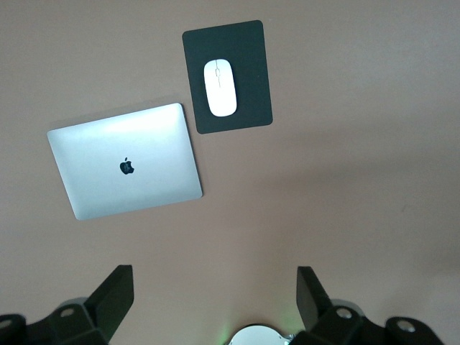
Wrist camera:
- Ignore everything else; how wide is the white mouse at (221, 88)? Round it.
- That'd be about 6 centimeters.
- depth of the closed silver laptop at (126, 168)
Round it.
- About 62 centimeters.
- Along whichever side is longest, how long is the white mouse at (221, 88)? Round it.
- around 11 centimeters
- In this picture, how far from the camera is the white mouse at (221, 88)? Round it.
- Roughly 57 centimeters.
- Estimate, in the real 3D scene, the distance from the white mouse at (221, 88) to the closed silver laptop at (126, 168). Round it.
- About 27 centimeters apart.
